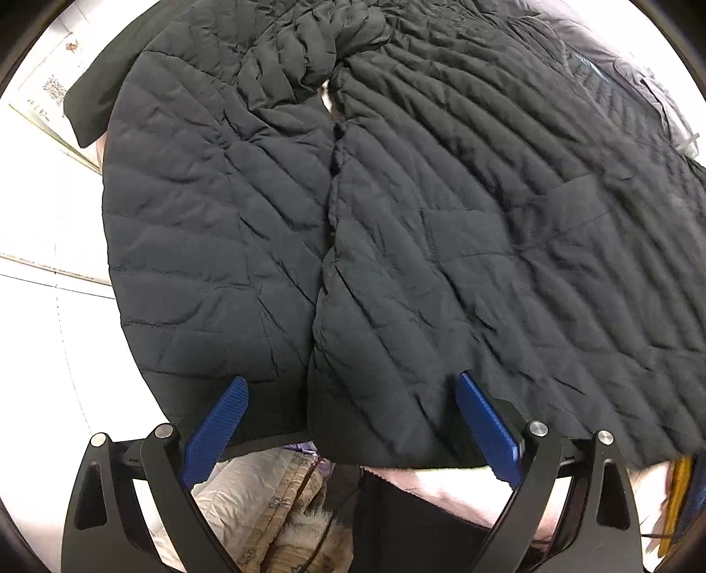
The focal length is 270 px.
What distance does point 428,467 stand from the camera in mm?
102

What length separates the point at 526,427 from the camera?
6.6cm

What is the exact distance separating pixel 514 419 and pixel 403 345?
2.28 inches

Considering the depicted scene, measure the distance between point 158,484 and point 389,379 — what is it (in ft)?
0.32

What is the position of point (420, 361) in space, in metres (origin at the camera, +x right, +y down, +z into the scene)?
(0.031, 0.028, 0.115)

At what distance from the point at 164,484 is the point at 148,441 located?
20 mm

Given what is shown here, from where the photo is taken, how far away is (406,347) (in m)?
0.12

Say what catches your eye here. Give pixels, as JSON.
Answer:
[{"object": "black quilted puffer jacket", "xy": [397, 211]}]

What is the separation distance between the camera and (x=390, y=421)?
4.28 inches

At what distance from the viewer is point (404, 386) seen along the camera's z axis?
11.3 cm

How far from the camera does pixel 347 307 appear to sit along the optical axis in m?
0.12

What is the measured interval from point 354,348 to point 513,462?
80 mm

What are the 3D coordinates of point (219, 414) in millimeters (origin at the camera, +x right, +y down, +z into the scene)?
(-46, 41, 81)

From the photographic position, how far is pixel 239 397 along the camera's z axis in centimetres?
9.7

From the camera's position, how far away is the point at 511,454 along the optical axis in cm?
6.1
